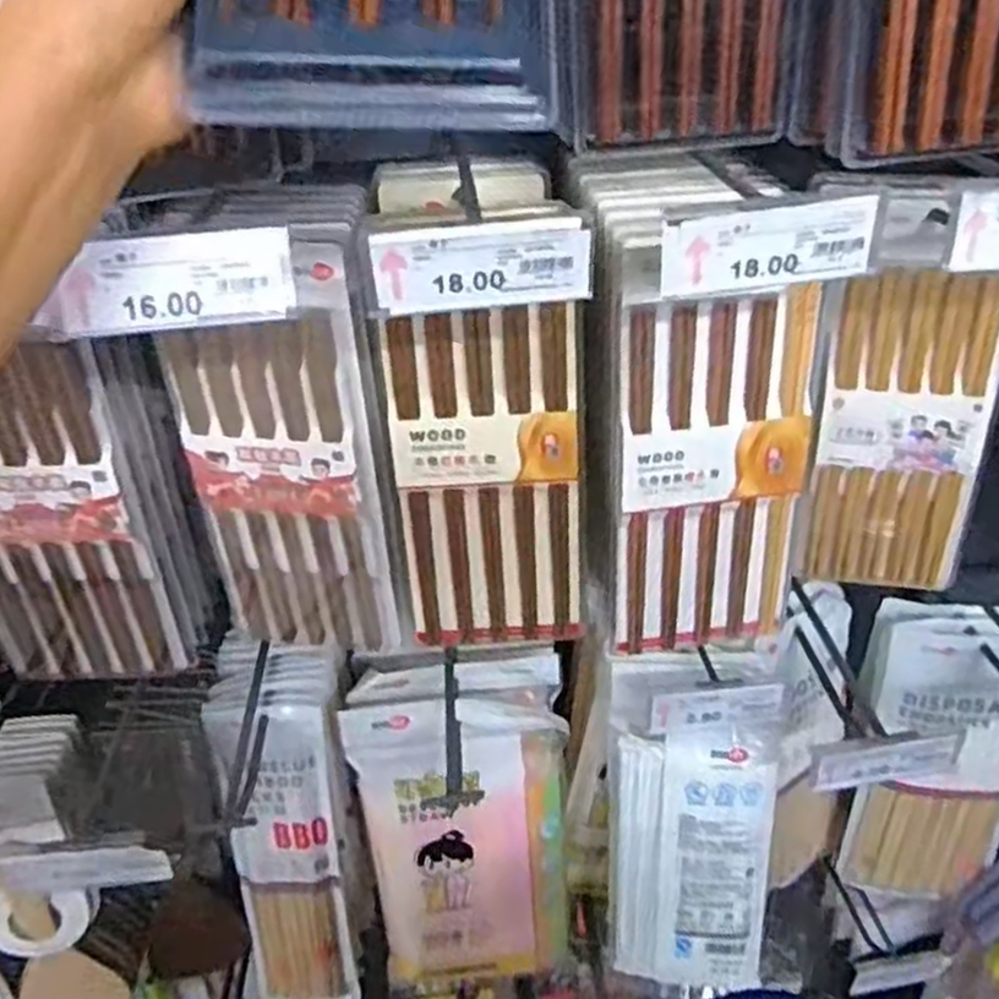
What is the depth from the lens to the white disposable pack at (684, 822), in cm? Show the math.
Edge pixels: (698, 652), (698, 995)
True size across the line of sight ≈ 26.7 cm
Size in pixels = 995 − 652 = 343 px
Focal length ≈ 900 px
Depth = focal length × true size ÷ size in pixels = 900 × 26.7 ÷ 343 = 70.1 cm
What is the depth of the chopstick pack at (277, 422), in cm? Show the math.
Edge pixels: (294, 240), (362, 651)
True size across the line of sight ≈ 25.6 cm
Size in pixels = √((362 − 294)² + (651 − 240)²) = 417 px
Depth = focal length × true size ÷ size in pixels = 900 × 25.6 ÷ 417 = 55.3 cm
